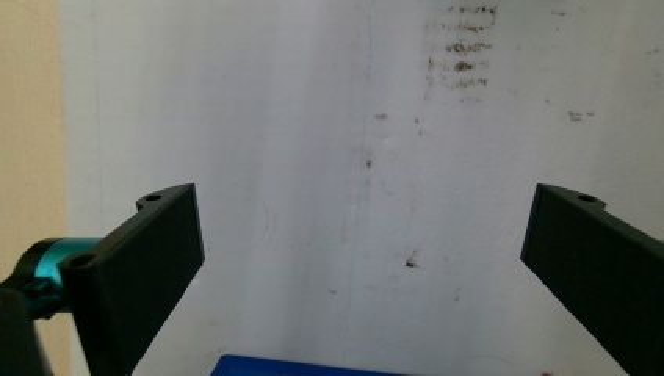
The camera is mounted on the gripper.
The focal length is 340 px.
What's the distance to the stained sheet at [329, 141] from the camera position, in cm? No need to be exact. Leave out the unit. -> 23
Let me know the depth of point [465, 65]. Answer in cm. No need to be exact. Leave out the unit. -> 22
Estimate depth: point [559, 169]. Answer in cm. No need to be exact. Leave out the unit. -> 23
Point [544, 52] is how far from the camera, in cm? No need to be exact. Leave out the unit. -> 21
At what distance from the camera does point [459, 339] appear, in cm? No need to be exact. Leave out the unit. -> 25
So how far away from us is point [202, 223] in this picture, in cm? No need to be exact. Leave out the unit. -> 24
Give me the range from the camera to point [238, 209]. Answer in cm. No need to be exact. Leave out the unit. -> 23
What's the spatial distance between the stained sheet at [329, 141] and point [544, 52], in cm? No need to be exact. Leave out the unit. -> 15
